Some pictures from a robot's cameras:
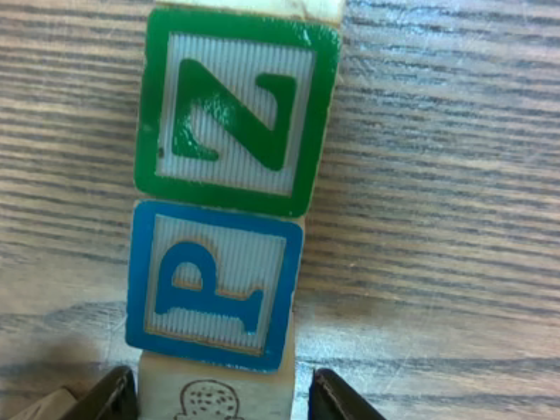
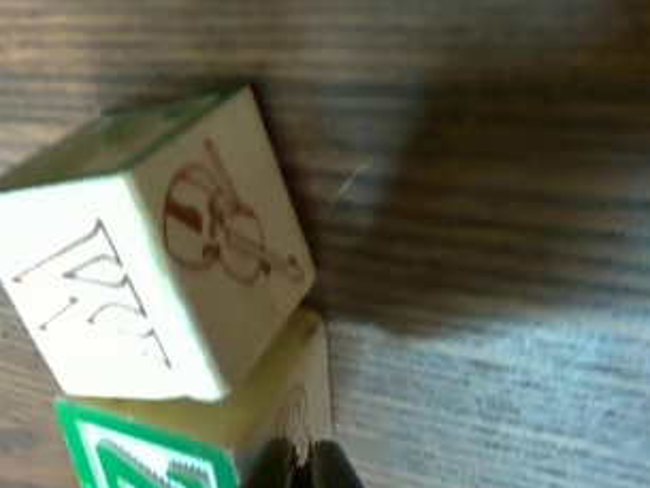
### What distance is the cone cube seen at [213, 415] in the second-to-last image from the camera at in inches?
The camera is separated from the cone cube seen at [213, 415] in the second-to-last image by 3.5 inches.

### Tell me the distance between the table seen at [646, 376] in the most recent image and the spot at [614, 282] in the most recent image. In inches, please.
The straight-line distance between the table seen at [646, 376] in the most recent image and the spot at [614, 282] in the most recent image is 0.6 inches.

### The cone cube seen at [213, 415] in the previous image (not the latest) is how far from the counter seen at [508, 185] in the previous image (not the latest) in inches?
The straight-line distance between the counter seen at [508, 185] in the previous image (not the latest) and the cone cube seen at [213, 415] in the previous image (not the latest) is 3.1 inches.

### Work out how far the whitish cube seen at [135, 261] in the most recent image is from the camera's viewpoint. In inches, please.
The z-distance from the camera to the whitish cube seen at [135, 261] in the most recent image is 3.0 inches.

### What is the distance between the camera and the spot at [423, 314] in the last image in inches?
The depth of the spot at [423, 314] in the last image is 4.0 inches.

